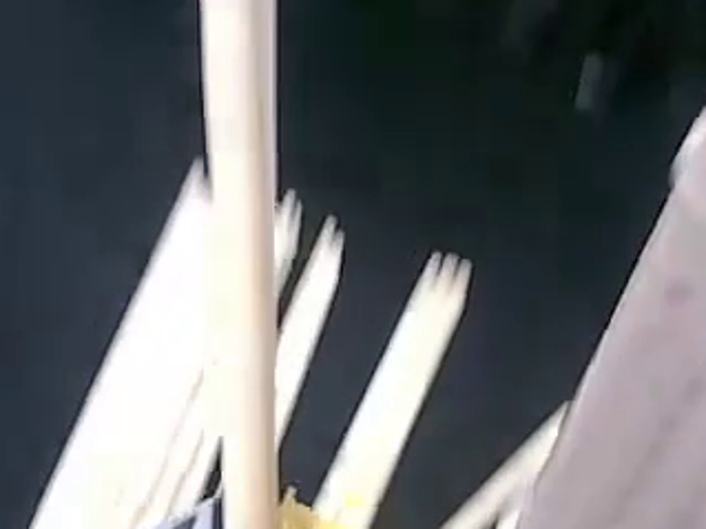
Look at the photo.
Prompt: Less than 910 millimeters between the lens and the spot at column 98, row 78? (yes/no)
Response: yes

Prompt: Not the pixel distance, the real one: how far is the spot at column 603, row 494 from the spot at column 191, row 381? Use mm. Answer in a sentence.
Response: The Euclidean distance from the spot at column 603, row 494 to the spot at column 191, row 381 measures 156 millimeters.

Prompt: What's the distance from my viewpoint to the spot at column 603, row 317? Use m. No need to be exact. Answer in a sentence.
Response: The spot at column 603, row 317 sits 0.41 meters from the camera.

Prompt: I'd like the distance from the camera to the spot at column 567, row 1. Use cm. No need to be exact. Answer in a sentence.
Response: From the lens, the spot at column 567, row 1 is about 68 centimeters away.

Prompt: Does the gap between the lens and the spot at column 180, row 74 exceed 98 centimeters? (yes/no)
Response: no

